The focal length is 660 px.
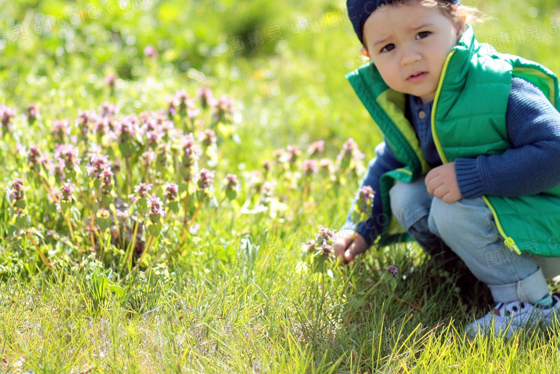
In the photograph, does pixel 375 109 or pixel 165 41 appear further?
pixel 165 41

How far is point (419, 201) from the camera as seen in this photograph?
2.46m

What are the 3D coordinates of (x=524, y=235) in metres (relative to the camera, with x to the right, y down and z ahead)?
(0.82, 0.16, 2.20)

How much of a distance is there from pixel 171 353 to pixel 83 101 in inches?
71.8

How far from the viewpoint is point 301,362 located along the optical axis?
1970mm

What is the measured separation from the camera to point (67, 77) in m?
3.76

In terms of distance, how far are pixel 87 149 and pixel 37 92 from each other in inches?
42.7

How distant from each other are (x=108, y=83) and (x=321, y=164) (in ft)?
3.68

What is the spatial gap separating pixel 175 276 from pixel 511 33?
3.03m

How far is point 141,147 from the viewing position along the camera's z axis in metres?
2.52

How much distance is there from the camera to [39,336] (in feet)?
6.77

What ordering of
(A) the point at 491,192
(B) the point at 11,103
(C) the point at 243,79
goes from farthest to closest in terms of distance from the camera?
(C) the point at 243,79 > (B) the point at 11,103 > (A) the point at 491,192

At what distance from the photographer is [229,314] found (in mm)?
2198

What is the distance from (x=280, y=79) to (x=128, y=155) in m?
1.94

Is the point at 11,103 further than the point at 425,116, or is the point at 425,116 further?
the point at 11,103

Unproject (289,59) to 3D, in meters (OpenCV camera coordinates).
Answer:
(0.06, -0.86, 4.43)

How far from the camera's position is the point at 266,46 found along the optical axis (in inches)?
182

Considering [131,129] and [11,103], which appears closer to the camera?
[131,129]

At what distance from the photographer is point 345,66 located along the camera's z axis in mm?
4160

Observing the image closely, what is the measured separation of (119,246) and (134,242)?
9.5 inches

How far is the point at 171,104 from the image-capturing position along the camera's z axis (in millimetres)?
2744

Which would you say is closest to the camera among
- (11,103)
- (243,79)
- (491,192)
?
(491,192)

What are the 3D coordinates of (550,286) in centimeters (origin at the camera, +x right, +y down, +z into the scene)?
(103, 38, 252)
